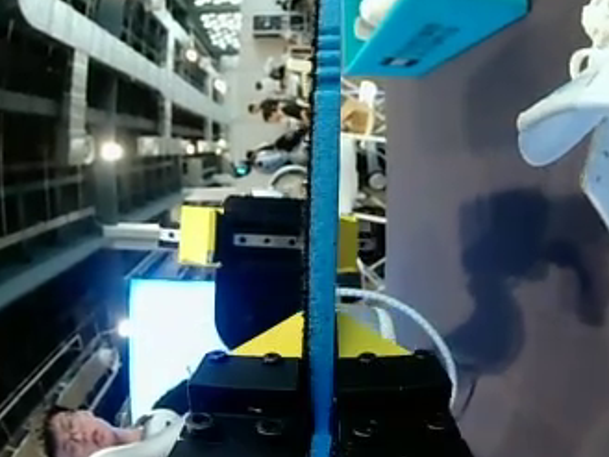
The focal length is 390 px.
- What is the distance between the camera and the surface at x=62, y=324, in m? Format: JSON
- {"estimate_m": 5.439}
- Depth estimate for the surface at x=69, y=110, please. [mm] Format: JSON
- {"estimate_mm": 5377}
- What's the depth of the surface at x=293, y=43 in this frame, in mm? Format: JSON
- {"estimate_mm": 6692}
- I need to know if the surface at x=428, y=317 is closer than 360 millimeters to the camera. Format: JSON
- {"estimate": false}
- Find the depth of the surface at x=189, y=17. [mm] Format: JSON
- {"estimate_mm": 7219}
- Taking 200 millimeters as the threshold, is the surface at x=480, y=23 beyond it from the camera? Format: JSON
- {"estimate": true}
